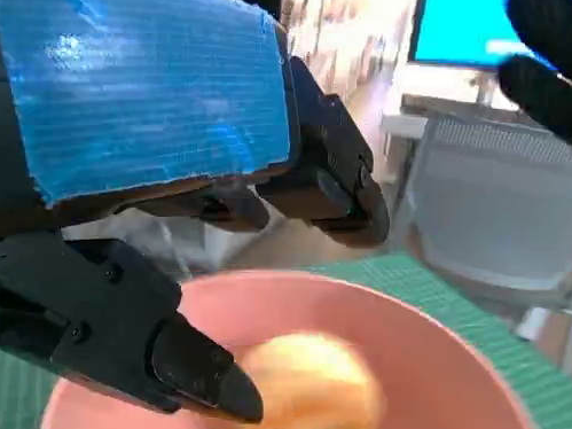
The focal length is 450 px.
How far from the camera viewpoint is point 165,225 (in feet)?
4.490

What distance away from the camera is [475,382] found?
0.212 meters

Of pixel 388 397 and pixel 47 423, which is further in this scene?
pixel 388 397

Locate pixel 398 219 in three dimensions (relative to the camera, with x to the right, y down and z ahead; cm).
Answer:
(26.1, 1.3, 104.7)

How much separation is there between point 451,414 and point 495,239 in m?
0.916

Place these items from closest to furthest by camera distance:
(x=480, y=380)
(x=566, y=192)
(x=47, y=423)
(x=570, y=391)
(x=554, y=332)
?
1. (x=47, y=423)
2. (x=480, y=380)
3. (x=570, y=391)
4. (x=566, y=192)
5. (x=554, y=332)

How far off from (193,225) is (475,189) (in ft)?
3.103

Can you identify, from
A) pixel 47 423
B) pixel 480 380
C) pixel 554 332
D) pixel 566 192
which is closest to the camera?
pixel 47 423

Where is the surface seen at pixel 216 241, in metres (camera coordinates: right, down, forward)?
(-0.258, 0.100, 1.662)

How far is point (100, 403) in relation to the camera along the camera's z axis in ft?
0.612

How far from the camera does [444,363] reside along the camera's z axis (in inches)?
9.11

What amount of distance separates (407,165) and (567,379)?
85.4 cm

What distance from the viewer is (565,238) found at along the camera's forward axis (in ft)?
3.332

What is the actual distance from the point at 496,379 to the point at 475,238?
0.904m

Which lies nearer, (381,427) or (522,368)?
(381,427)

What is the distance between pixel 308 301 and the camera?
27.2cm

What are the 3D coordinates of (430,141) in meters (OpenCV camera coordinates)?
(0.302, -0.152, 0.947)

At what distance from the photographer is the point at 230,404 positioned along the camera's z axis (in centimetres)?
11.8

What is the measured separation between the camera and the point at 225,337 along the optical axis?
0.844ft

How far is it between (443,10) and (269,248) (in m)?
1.104

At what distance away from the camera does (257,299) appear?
0.876 ft

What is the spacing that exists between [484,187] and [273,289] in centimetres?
85.2

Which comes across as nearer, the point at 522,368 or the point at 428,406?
the point at 428,406
